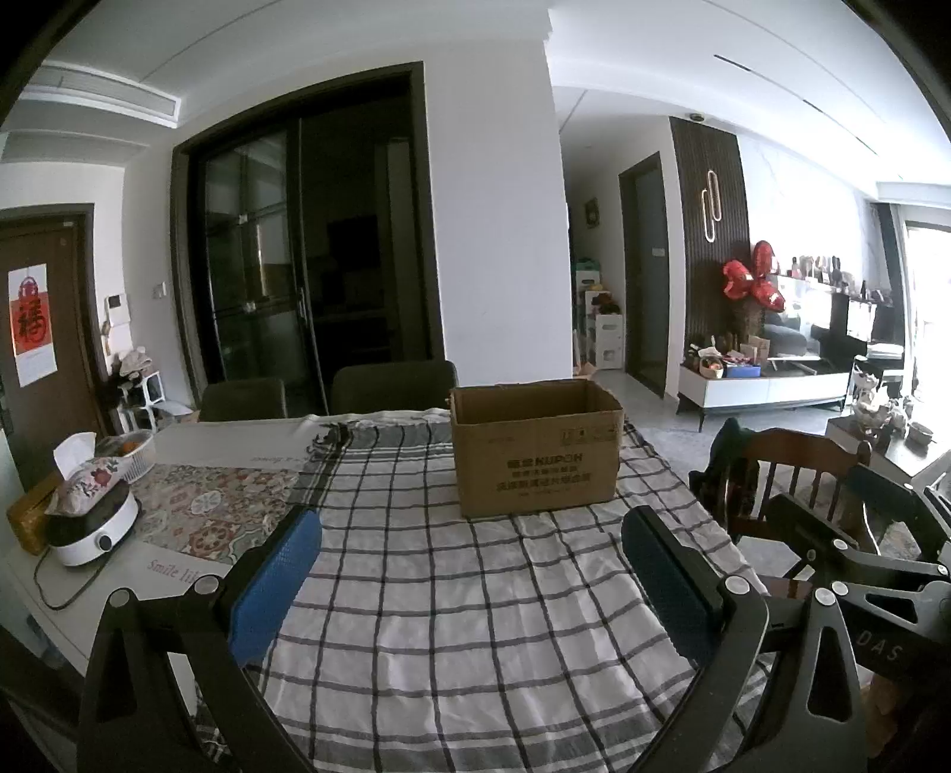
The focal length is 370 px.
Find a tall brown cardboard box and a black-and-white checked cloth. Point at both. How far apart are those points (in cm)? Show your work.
Tall brown cardboard box: at (542, 444), depth ≈ 45.8 cm
Black-and-white checked cloth: at (437, 640), depth ≈ 31.0 cm
Difference in the image plane ≈ 22.2 cm
Depth difference = 45.8 − 31.0 = 14.8 cm
Straight-line distance = √(difference in the image plane² + depth difference²) = √(22.2² + 14.8²) = 26.7 cm
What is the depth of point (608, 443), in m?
0.463
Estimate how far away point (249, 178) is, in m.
1.411
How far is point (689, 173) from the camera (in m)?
1.871
